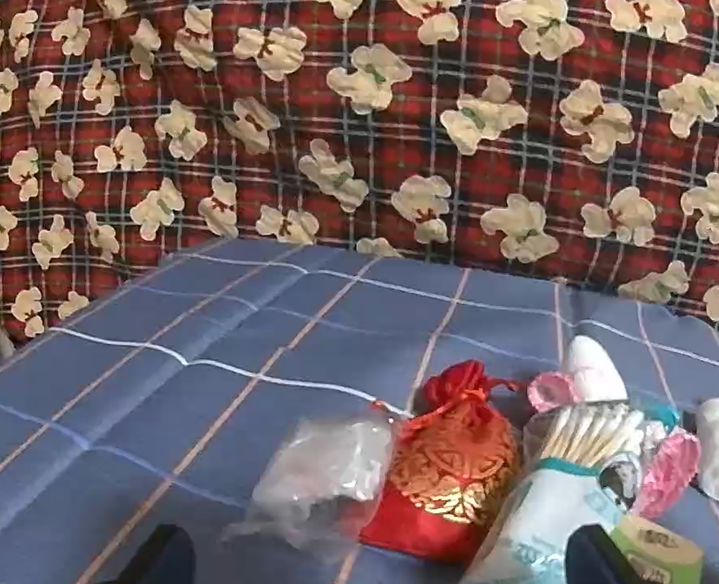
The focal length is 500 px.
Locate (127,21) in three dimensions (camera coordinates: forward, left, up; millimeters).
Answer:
(482, 268, 333)

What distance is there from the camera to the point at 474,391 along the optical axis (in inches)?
9.22

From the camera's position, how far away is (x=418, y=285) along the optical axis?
1.466 ft

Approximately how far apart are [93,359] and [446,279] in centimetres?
31.2

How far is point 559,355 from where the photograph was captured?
0.331 metres

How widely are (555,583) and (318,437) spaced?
0.357ft

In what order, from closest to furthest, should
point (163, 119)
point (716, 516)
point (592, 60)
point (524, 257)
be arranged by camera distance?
point (716, 516) → point (592, 60) → point (524, 257) → point (163, 119)

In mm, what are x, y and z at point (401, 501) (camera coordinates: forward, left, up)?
(169, -15, -76)

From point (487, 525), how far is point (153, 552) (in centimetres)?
12.8

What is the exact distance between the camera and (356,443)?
0.186 meters

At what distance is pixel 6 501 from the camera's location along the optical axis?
0.171 metres

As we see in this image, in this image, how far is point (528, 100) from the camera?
1.347 ft

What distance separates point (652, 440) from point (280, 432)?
172 mm

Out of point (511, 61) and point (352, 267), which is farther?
point (352, 267)

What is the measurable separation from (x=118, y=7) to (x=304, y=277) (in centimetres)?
41.3

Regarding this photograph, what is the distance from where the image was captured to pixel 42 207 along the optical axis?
60.8cm

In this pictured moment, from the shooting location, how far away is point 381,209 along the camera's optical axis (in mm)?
505

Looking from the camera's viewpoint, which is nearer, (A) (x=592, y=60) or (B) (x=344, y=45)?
(A) (x=592, y=60)

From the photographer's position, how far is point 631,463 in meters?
0.148

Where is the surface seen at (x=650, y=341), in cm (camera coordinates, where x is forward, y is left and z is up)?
(37.9, -25.1, -3.3)

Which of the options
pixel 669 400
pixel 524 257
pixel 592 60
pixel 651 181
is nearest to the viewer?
pixel 669 400

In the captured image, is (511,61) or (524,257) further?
(524,257)

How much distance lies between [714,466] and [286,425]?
22.8cm
